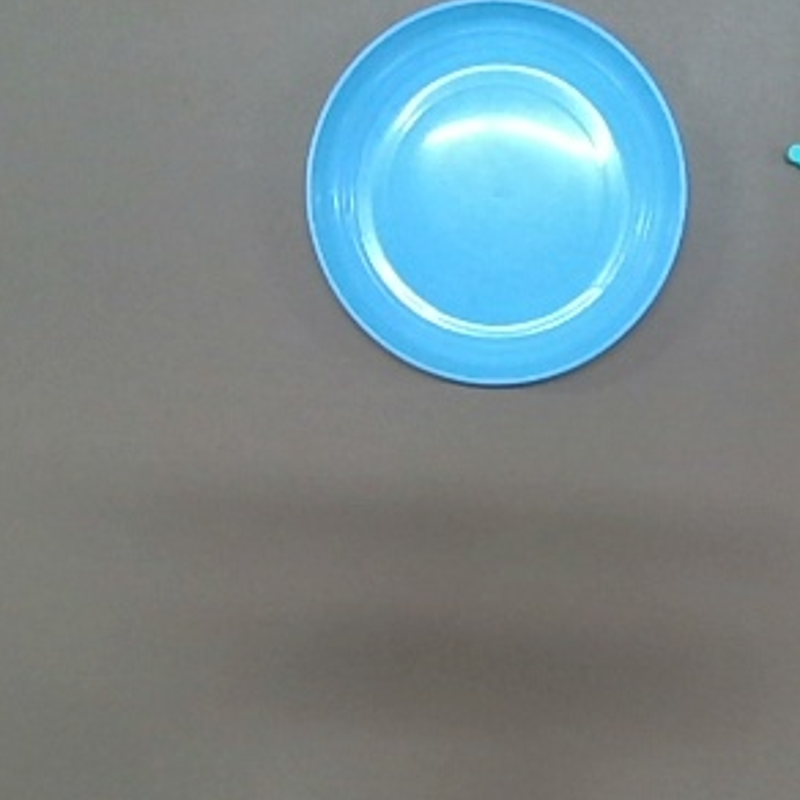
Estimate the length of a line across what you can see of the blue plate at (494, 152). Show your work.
Physical size ≈ 19.7 cm
Edges: (308, 191), (686, 191)
Apparent size = 686 - 308 = 378 px
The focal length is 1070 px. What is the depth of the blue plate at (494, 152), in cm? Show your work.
Distance from the camera = focal length × physical size / apparent size = 1070 × 19.7 / 378 = 55.8 cm
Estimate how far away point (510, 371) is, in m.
0.575
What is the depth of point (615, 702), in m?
0.624
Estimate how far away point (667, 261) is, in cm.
56.0
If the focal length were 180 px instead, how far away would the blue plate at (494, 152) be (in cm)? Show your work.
Distance from the camera = focal length × physical size / apparent size = 180 × 19.7 / 378 = 9.4 cm
